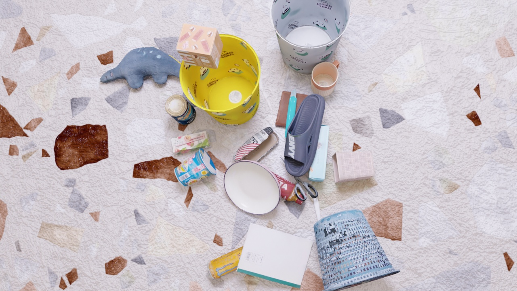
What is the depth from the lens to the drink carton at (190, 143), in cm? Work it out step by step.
Opposite edges: (172, 146), (208, 138)
Actual span across the line of sight ≈ 12.6 cm
Span in pixels = √((208 - 172)² + (146 - 138)²) = 37 px
Focal length ≈ 370 px
Distance = focal length × actual span / span in pixels = 370 × 12.6 / 37 = 126.0 cm
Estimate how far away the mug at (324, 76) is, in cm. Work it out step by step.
Opposite edges: (324, 61), (324, 96)
Actual span across the line of sight ≈ 11.4 cm
Span in pixels = 96 - 61 = 35 px
Distance = focal length × actual span / span in pixels = 370 × 11.4 / 35 = 120.5 cm
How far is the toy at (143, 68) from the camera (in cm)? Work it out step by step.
Opposite edges: (100, 78), (180, 63)
Actual span across the line of sight ≈ 28.3 cm
Span in pixels = √((180 - 100)² + (78 - 63)²) = 81 px
Distance = focal length × actual span / span in pixels = 370 × 28.3 / 81 = 129.3 cm
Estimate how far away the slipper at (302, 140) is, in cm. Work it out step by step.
Opposite edges: (311, 94), (294, 177)
Actual span across the line of sight ≈ 25.9 cm
Span in pixels = √((311 - 294)² + (177 - 94)²) = 85 px
Distance = focal length × actual span / span in pixels = 370 × 25.9 / 85 = 112.7 cm
